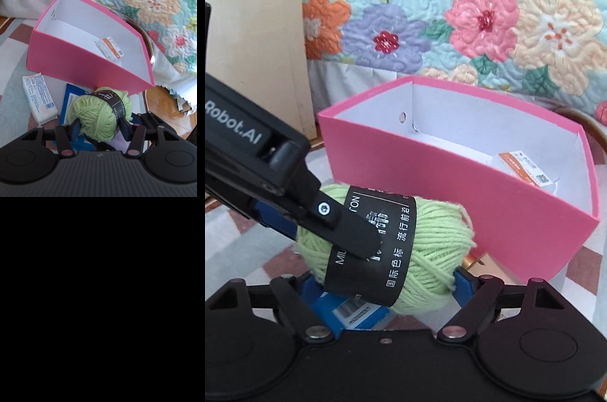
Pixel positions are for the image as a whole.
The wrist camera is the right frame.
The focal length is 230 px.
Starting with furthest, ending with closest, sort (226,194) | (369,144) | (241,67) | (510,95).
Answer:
(510,95) → (241,67) → (369,144) → (226,194)

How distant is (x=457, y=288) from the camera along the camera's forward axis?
113mm

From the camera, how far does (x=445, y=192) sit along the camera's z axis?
19.5 centimetres

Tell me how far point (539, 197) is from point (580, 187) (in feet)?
0.35

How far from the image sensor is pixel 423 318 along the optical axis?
7.01 inches

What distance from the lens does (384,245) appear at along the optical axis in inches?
4.45

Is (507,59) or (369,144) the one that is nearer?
(369,144)

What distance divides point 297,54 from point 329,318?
40.5 cm

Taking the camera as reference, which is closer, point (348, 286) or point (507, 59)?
point (348, 286)

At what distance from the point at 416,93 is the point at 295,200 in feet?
1.15

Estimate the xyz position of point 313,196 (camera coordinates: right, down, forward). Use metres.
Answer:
(-0.035, -0.002, 0.083)

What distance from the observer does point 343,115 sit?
0.856 feet

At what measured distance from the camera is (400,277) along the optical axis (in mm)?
116

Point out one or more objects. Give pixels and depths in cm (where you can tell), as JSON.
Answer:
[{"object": "black paper band", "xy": [396, 245]}, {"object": "floral quilt", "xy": [481, 40], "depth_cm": 30.8}]

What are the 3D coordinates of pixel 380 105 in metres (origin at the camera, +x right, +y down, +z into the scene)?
(-0.035, -0.140, 0.317)

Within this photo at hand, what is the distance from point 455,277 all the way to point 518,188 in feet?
0.27

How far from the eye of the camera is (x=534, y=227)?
16.0 cm

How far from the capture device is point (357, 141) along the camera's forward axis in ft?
0.72
